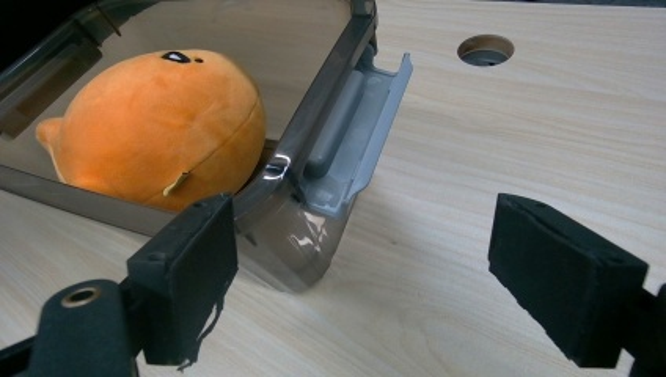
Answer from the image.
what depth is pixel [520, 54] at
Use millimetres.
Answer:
309 mm
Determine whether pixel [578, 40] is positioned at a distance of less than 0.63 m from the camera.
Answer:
yes
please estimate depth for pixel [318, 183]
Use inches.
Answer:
5.8 in
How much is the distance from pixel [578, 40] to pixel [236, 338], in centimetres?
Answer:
37.4 cm
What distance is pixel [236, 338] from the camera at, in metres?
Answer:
0.219 m
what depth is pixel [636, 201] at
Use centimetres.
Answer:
21.2 cm
